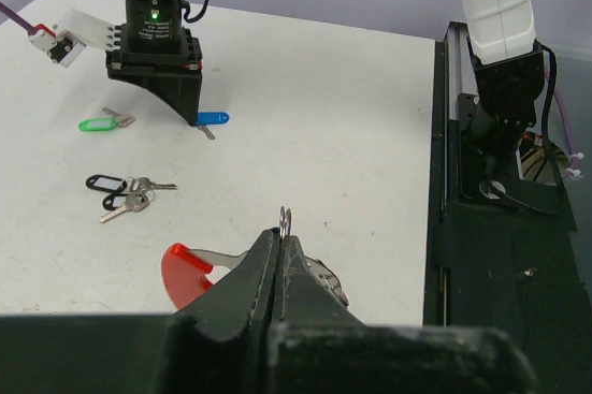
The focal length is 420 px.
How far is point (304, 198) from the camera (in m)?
0.476
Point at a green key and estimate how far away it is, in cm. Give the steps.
Location: (107, 122)
Edge pixels: (78, 126), (117, 122)
Size in pixels = √((117 − 78)² + (126 − 122)²) = 39 px
True size ≈ 4.8 cm
Distance = focal length × true size ÷ size in pixels = 420 × 4.8 ÷ 39 = 51.7 cm
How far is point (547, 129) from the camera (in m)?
0.531
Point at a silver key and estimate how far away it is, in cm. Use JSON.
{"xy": [136, 201], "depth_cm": 45.9}
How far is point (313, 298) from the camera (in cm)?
8.8
